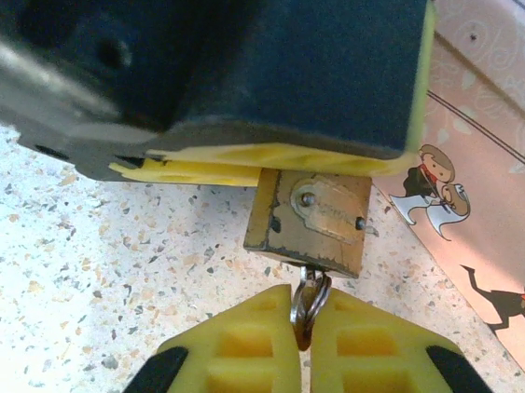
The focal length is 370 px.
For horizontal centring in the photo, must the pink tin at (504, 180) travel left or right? Left
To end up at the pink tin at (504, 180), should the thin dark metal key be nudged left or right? Right
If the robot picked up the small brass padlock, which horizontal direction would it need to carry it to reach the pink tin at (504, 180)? Right
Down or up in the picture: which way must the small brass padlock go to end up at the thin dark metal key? Down
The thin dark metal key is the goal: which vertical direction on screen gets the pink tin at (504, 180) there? Down
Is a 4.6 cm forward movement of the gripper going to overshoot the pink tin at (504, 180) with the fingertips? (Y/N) Y
